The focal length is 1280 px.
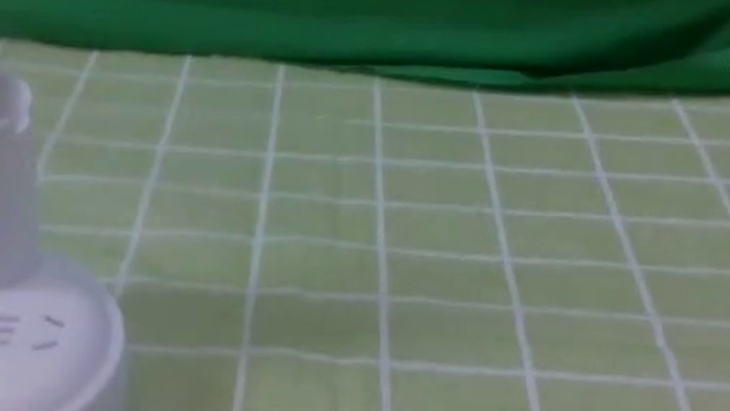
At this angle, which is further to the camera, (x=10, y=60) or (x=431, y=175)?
(x=10, y=60)

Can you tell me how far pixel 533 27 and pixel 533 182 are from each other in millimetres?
135

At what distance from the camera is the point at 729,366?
1.491 feet

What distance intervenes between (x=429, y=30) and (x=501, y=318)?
24.8cm

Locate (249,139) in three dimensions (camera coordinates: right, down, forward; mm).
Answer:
(-53, -31, 593)

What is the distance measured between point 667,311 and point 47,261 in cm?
22.9

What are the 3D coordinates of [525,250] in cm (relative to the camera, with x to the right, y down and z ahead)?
(6.4, 1.8, 51.8)

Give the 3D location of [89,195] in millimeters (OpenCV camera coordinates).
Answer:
(-115, -4, 530)

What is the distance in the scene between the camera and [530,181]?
22.65 inches

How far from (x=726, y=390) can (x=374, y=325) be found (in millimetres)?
122

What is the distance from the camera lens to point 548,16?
681 mm

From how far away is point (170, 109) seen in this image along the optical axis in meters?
0.61

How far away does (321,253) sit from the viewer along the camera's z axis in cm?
50.4

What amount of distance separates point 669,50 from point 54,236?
13.65 inches

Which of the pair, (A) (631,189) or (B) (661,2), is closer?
(A) (631,189)

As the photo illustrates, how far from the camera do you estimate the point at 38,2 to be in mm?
671

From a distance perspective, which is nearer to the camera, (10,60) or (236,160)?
(236,160)

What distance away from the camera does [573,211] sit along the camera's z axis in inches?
21.76

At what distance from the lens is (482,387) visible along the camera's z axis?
431 millimetres

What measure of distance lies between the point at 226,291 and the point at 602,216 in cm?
17.3

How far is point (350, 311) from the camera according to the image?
467 millimetres
